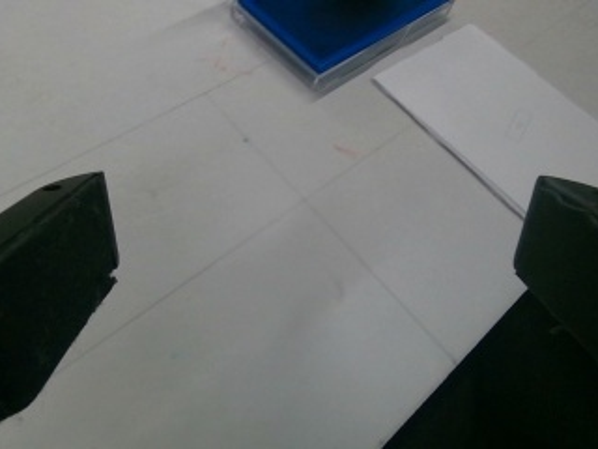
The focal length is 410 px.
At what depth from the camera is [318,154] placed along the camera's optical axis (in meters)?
0.23

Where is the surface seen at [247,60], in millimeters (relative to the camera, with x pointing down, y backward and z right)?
(-104, -258, -33)

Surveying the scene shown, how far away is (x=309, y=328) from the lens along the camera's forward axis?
0.18 meters

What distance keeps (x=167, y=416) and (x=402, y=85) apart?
0.23 m

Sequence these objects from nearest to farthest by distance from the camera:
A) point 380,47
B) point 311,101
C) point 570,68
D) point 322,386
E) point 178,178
1. point 322,386
2. point 178,178
3. point 311,101
4. point 380,47
5. point 570,68

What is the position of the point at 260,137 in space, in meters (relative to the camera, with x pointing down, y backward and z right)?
(-0.049, -0.230, -0.022)

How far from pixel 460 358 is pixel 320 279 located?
2.86 inches

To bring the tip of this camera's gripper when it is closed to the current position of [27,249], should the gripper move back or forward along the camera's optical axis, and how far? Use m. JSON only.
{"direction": "back", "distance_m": 0.046}

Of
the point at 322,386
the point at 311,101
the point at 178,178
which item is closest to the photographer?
the point at 322,386

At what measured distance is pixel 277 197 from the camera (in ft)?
0.70

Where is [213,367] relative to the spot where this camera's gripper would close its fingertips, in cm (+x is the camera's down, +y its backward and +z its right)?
(6.5, -6.2, -3.8)

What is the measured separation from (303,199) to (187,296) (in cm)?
7.7

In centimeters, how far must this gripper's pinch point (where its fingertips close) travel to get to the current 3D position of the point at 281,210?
10.2

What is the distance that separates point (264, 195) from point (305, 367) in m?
0.09

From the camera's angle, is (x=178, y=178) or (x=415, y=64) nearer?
(x=178, y=178)

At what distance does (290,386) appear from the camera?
171 millimetres

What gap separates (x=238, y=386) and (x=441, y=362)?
91 mm

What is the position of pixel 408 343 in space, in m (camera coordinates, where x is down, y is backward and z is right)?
(0.054, -0.186, 0.050)

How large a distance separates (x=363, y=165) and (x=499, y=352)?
0.12 metres

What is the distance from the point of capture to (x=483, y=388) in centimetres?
18.3

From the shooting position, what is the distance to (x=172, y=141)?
0.22 metres

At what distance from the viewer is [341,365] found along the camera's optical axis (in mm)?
177

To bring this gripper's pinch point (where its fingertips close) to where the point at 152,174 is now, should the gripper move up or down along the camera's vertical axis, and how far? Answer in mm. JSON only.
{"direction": "up", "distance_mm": 21}

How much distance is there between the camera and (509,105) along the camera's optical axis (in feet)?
0.87

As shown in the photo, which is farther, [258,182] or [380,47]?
[380,47]

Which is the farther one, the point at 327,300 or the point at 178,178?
the point at 178,178

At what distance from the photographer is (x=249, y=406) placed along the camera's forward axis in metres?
0.17
